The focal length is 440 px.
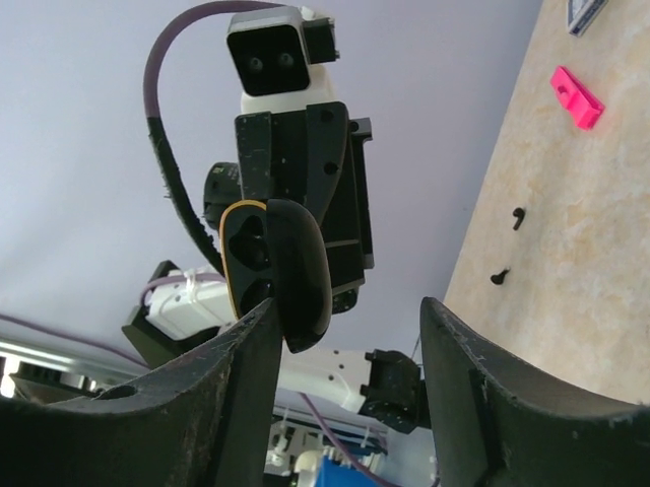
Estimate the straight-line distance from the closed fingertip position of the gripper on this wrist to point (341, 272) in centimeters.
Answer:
8.4

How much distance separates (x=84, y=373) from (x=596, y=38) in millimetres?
1018

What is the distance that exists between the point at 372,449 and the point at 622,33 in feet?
2.80

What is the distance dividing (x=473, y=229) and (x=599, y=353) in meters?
0.41

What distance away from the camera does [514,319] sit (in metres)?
0.52

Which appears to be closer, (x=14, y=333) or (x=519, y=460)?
(x=519, y=460)

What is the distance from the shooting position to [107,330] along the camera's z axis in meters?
0.90

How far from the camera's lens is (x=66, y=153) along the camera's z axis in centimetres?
82.6

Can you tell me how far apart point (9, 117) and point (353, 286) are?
33.50 inches

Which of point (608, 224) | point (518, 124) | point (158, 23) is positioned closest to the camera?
point (608, 224)

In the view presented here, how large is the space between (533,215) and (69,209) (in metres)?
0.80

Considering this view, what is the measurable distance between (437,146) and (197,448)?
80.4 cm

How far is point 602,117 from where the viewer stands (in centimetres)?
44.5

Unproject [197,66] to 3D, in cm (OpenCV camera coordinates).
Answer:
(-22.3, -31.3, 79.8)

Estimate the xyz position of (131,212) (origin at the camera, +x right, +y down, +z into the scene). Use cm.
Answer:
(-35.6, -5.7, 84.8)

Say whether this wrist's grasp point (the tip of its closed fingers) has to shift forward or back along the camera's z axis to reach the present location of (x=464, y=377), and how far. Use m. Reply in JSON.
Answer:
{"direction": "back", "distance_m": 0.064}

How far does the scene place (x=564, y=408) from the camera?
0.191 feet

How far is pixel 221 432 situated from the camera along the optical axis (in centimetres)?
8.0

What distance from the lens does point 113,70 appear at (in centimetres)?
79.5

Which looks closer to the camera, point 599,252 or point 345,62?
point 599,252

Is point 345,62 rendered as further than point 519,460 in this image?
Yes

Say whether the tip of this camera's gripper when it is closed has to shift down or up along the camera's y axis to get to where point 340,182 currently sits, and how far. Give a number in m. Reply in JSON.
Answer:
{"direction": "up", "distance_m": 0.055}

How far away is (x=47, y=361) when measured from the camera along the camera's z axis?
2.924 feet

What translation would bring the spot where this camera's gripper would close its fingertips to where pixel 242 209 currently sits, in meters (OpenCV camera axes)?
(-0.038, -0.033, 0.009)

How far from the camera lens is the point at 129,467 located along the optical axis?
5.5 cm

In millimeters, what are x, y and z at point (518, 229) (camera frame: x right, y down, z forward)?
(263, -19, 574)

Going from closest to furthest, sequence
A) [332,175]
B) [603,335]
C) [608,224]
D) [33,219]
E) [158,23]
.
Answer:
[332,175], [603,335], [608,224], [158,23], [33,219]
